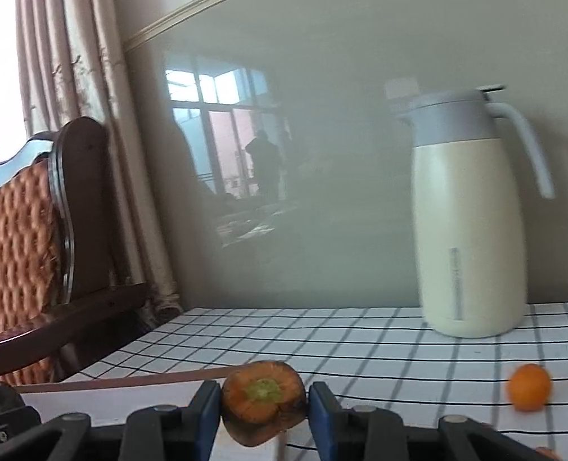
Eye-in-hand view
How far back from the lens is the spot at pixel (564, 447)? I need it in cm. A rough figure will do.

Around 22 centimeters

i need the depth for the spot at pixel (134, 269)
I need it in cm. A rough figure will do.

Around 77 centimeters

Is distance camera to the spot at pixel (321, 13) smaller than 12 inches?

No

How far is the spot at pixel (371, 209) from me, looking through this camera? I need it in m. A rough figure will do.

Around 0.60 meters

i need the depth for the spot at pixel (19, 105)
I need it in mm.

Around 839 millimeters

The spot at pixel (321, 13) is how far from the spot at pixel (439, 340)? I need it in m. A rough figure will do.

Around 0.49 meters

